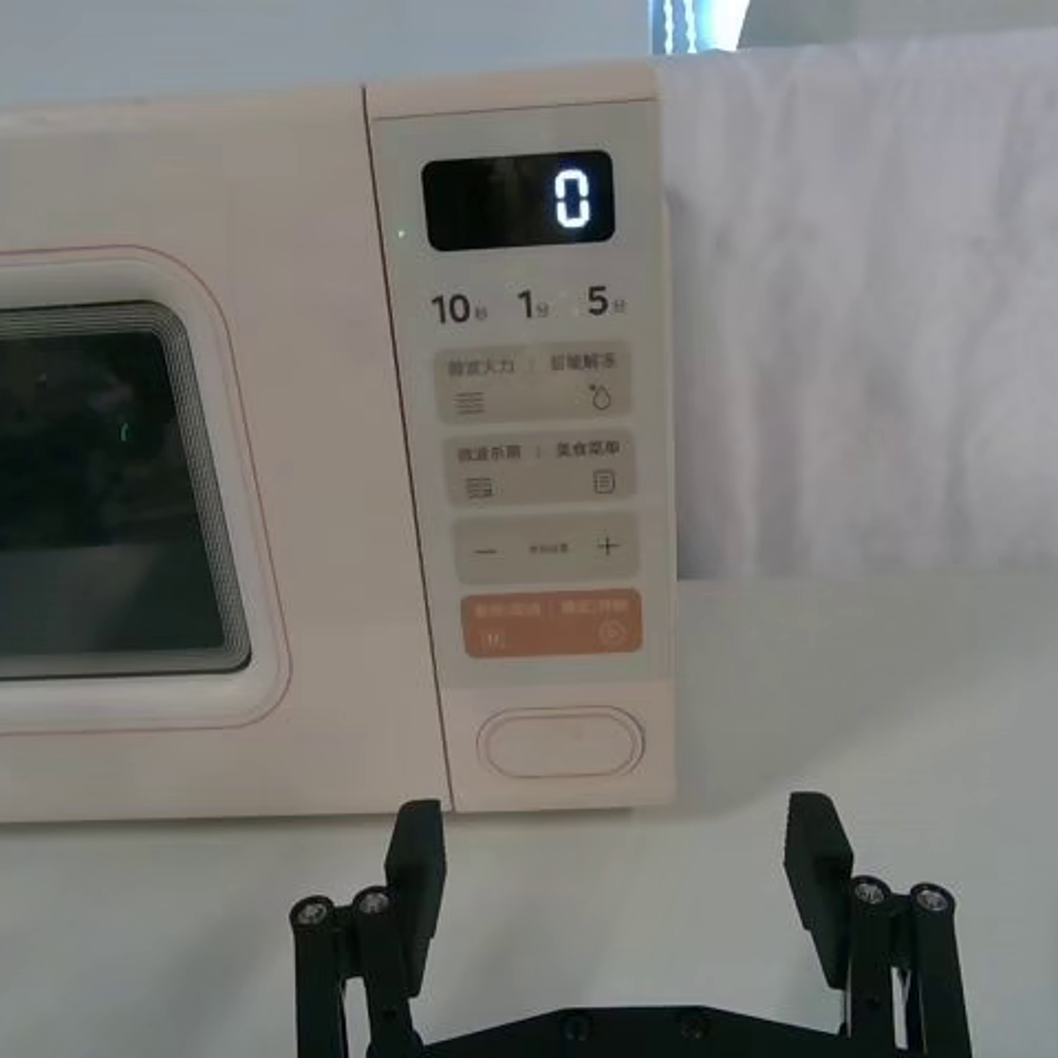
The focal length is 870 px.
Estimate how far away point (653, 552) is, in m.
0.276
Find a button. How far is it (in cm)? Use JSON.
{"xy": [527, 743], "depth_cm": 30.1}
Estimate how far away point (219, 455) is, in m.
0.272
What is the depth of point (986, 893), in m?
0.282
